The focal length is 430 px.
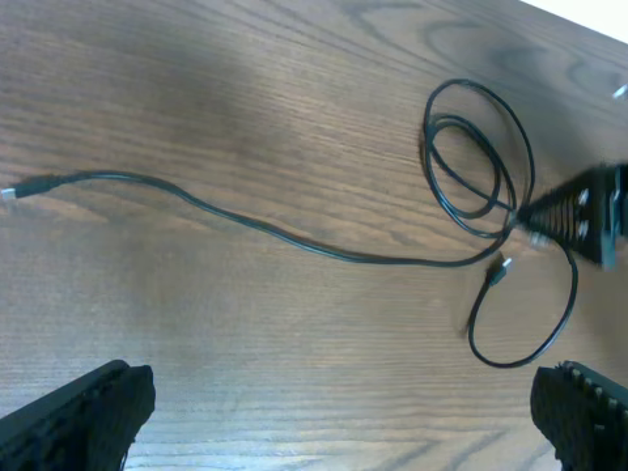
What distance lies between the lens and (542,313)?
0.452 metres

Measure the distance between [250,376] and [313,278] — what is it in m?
0.094

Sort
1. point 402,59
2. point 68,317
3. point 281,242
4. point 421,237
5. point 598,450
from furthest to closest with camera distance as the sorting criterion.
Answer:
point 402,59
point 421,237
point 281,242
point 68,317
point 598,450

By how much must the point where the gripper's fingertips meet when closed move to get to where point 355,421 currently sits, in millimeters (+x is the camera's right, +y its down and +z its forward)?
(29, 124, 262)

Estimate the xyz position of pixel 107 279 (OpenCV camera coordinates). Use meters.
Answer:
(-0.148, 0.032, 0.317)

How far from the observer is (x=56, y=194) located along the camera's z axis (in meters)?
0.317

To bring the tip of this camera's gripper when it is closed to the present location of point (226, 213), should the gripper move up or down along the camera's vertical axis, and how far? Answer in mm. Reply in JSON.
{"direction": "up", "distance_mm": 52}

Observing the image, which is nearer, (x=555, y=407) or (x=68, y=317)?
(x=555, y=407)

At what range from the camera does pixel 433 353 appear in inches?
15.56

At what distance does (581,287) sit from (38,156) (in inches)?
21.81

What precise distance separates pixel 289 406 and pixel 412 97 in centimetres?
32.9

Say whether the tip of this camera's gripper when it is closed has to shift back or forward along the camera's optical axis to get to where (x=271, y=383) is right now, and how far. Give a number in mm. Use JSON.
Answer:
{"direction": "forward", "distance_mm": 245}

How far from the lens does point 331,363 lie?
360 millimetres

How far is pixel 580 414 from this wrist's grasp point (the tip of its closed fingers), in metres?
0.047

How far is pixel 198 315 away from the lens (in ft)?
1.091

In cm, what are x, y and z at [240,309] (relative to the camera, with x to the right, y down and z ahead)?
(-5.8, 5.9, 34.4)

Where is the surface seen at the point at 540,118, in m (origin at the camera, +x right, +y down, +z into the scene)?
(0.287, -0.148, 0.515)

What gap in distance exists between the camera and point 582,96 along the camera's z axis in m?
0.554

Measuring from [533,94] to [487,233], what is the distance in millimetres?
211

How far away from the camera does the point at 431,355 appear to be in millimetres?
394

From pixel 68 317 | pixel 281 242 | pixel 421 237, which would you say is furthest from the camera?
pixel 421 237

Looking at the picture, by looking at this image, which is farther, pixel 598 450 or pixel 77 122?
pixel 77 122

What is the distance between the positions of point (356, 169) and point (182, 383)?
238mm

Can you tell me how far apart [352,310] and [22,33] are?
33.6 cm

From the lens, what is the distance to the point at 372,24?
450 mm

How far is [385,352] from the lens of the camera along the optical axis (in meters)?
0.379

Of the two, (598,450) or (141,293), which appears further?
(141,293)
